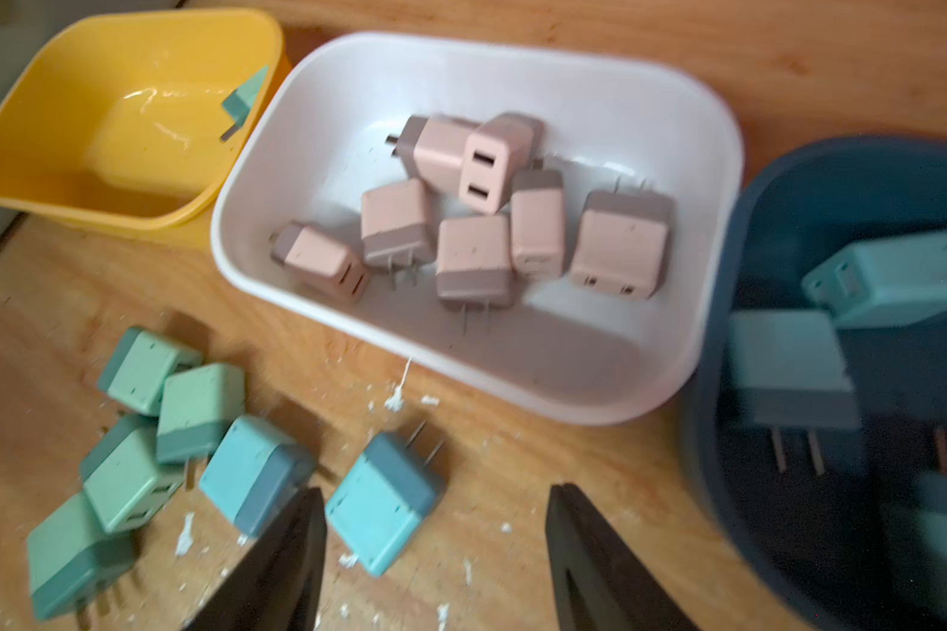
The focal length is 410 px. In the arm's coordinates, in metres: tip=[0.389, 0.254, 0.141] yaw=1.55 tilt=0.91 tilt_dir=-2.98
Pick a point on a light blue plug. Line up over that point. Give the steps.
Light blue plug: pixel (389, 492)
Where the gripper would land: (491, 490)
Error right in the image ≈ -0.045 m
Error up in the image ≈ 0.000 m
Image right, in the arm's axes = (cos(yaw), sin(yaw)) = (cos(1.55), sin(1.55)) = (0.021, 1.000)
Image up, in the arm's axes = (-sin(yaw), cos(yaw)) = (-1.000, 0.021)
Move = error right × image right + error up × image up = -0.045 × (0.021, 1.000) + 0.000 × (-1.000, 0.021) = (-0.001, -0.045) m
Goal = tip + move = (0.389, 0.254) + (-0.001, -0.045) = (0.388, 0.209) m
Distance to move = √((-0.001)² + (-0.045)²) = 0.045 m
Lined up before moving (within 0.02 m)? 0.045 ≥ 0.02, so no
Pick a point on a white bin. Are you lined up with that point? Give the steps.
White bin: pixel (589, 357)
Where the gripper would land: (491, 490)
Error right in the image ≈ 0.056 m
Error up in the image ≈ 0.060 m
Image right, in the arm's axes = (cos(yaw), sin(yaw)) = (cos(1.55), sin(1.55)) = (0.021, 1.000)
Image up, in the arm's axes = (-sin(yaw), cos(yaw)) = (-1.000, 0.021)
Move = error right × image right + error up × image up = 0.056 × (0.021, 1.000) + 0.060 × (-1.000, 0.021) = (-0.059, 0.057) m
Goal = tip + move = (0.389, 0.254) + (-0.059, 0.057) = (0.330, 0.311) m
Distance to move = √((-0.059)² + 0.057²) = 0.082 m
Lined up (within 0.02 m)? 0.082 ≥ 0.02, so no
